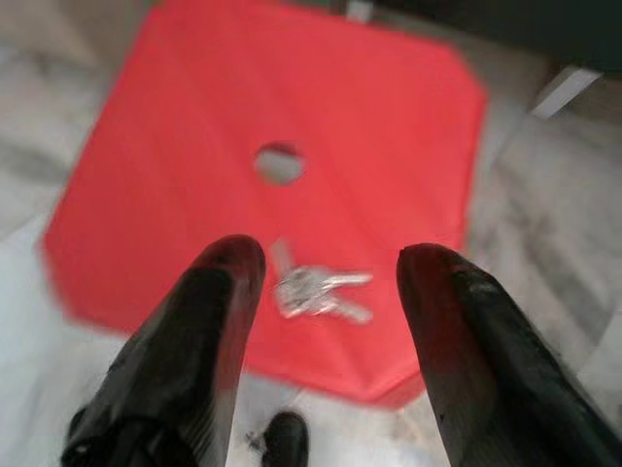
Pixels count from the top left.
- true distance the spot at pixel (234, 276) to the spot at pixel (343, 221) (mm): 169
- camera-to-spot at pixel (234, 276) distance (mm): 74
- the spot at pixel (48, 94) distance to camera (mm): 830
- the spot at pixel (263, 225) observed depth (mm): 236
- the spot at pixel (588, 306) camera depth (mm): 672
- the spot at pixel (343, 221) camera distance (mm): 239
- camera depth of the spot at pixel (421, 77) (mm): 265
